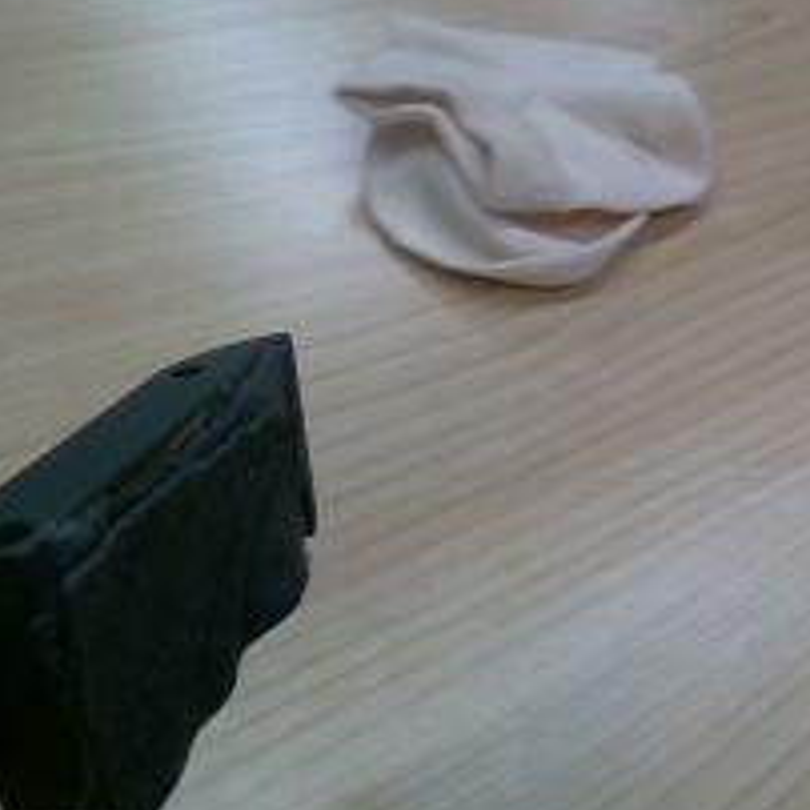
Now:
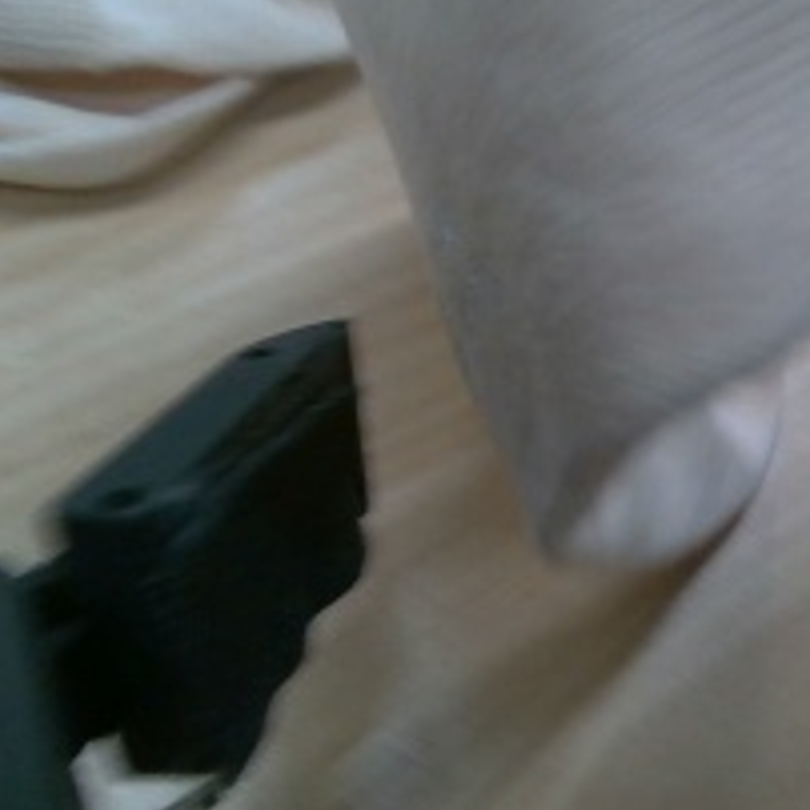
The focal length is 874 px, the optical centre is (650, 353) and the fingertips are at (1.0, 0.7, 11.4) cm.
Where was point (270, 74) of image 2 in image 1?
[654, 211]
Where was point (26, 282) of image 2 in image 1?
[535, 345]
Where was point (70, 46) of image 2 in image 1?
[557, 197]
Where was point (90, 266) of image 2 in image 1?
[569, 336]
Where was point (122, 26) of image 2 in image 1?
[580, 183]
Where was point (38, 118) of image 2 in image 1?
[535, 243]
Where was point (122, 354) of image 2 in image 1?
[604, 390]
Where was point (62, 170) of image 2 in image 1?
[550, 275]
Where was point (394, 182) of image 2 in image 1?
[737, 281]
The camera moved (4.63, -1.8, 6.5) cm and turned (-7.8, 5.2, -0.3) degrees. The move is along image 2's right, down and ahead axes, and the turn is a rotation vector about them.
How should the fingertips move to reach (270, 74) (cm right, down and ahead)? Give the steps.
Match in image 1: (654, 211)
Lens distortion: small
Without the rotation = (654, 211) rotated by (7.8, -5.2, 0.3) degrees = (574, 84)
Parallax in x = 574 − 270 = 304 px
Pixels from centre = 574 − 650 = -76 px
Depth = (focal length × move right − pixels from centre × move ahead) ÷ parallax = (874 × 4.63 − (-76) × 6.5) ÷ 304 = (4046.62 − (-494)) ÷ 304 = 4540.62 ÷ 304 = 14.9 cm
Right of the camera = (x − centre x) × depth ÷ focal length = (270 − 650) × 14.9 ÷ 874 = -6.5 cm
Down from the camera = (y − centre y) × depth ÷ focal length = (74 − 353) × 14.9 ÷ 874 = -4.8 cm
Offset = (right, down, depth) − fingertips = (-6.5, -4.8, 14.9) − (1.0, 0.7, 11.4) = (-7.5, -5.5, 3.5) cm
Between the fingers? no
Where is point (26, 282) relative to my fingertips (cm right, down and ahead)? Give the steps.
Match in image 1: (535, 345)
Lens distortion: small
Without the rotation = (535, 345) rotated by (7.8, -5.2, 0.3) degrees = (452, 223)
Parallax in x = 452 − 26 = 426 px
Pixels from centre = 452 − 650 = -198 px
Depth = (focal length × move right − pixels from centre × move ahead) ÷ parallax = (874 × 4.63 − (-198) × 6.5) ÷ 426 = (4046.62 − (-1287)) ÷ 426 = 5333.62 ÷ 426 = 12.5 cm
Right of the camera = (x − centre x) × depth ÷ focal length = (26 − 650) × 12.5 ÷ 874 = -8.9 cm
Down from the camera = (y − centre y) × depth ÷ focal length = (282 − 353) × 12.5 ÷ 874 = -1.0 cm
Offset = (right, down, depth) − fingertips = (-8.9, -1.0, 12.5) − (1.0, 0.7, 11.4) = (-9.9, -1.7, 1.1) cm
Between the fingers? no
